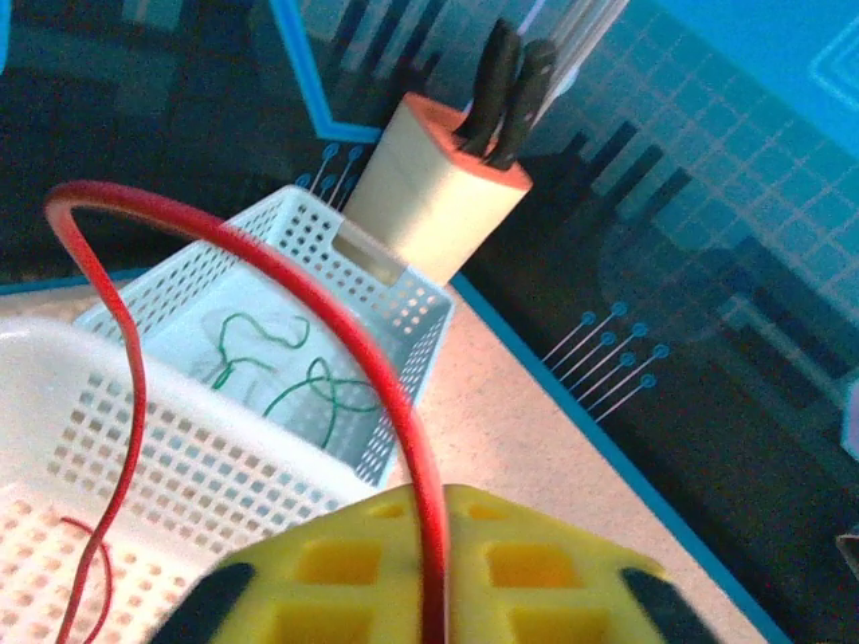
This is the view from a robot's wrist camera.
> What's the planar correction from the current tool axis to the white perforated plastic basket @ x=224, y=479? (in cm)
12.1 centimeters to the left, 14.4 centimeters down
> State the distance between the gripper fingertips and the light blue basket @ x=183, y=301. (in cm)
around 40.4 centimeters
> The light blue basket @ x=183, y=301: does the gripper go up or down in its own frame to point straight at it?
down
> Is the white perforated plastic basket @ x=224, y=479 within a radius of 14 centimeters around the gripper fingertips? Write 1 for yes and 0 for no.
0
